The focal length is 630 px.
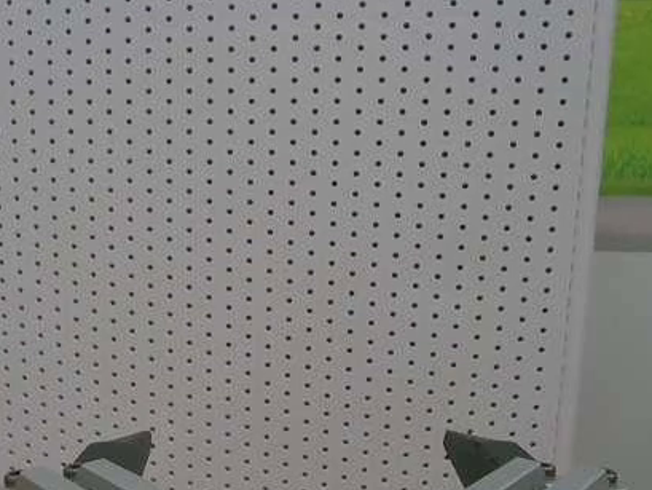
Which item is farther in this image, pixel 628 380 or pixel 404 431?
pixel 628 380

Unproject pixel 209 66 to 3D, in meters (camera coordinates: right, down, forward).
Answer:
(-0.094, -0.142, 0.509)

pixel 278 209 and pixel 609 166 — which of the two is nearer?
pixel 278 209

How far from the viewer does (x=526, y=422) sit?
52.0 cm

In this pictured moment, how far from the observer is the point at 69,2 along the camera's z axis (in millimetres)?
511

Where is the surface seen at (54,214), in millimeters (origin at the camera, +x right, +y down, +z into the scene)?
(-233, -26, 525)

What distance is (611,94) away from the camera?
101.2 centimetres

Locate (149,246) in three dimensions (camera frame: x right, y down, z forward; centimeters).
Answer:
(-15.0, 0.1, 52.3)

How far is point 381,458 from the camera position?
1.730 feet

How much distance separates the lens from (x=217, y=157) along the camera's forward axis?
0.515 meters

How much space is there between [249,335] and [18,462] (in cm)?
25.4

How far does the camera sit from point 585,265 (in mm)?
523

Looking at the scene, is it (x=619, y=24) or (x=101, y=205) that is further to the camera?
(x=619, y=24)

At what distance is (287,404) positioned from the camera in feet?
1.730

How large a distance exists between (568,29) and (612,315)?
0.664 metres

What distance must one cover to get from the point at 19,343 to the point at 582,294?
0.484 meters

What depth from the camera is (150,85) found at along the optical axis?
0.513 m

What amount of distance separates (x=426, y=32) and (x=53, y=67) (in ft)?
0.993

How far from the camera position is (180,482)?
537 millimetres

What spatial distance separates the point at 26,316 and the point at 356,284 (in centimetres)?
29.3

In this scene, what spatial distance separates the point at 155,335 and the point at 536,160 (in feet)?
1.116
